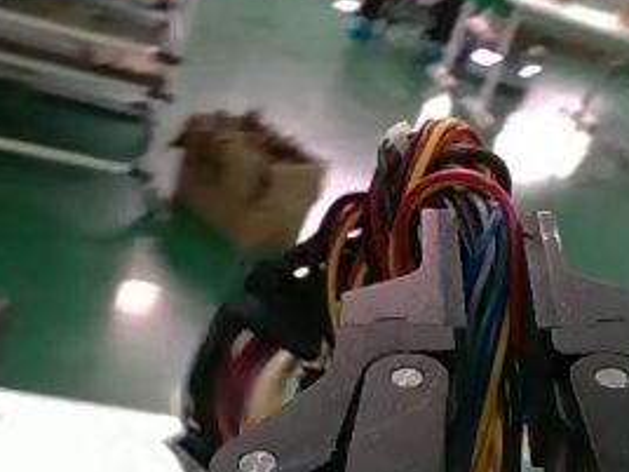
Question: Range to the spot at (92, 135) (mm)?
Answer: The spot at (92, 135) sits about 3604 mm away.

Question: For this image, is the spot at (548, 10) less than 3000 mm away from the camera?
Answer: no

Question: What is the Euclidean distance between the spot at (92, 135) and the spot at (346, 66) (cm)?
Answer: I get 222 cm.

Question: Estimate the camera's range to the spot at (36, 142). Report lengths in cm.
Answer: I'd say 341 cm.

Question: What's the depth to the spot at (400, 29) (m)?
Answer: Approximately 6.55 m.

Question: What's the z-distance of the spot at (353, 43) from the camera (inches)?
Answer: It's 241 in away.

